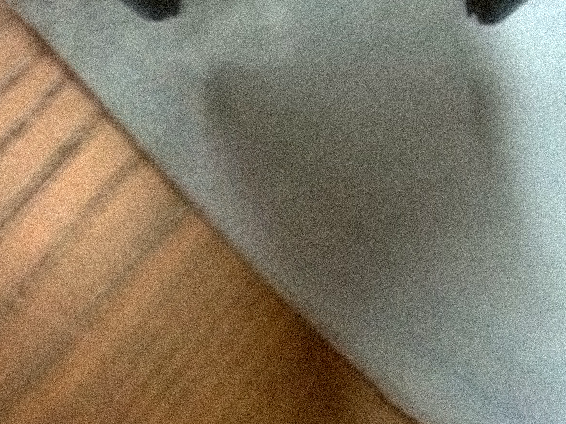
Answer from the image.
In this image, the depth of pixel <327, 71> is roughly 11 cm.
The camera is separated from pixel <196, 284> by 10 cm.
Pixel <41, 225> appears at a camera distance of 11 cm.
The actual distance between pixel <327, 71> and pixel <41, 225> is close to 6 cm.
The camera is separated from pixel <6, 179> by 11 cm.
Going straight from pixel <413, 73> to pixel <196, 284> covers 5 cm.
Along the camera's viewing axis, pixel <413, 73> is 11 cm out.
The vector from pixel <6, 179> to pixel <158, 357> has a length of 4 cm.
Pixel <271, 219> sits 10 cm from the camera.
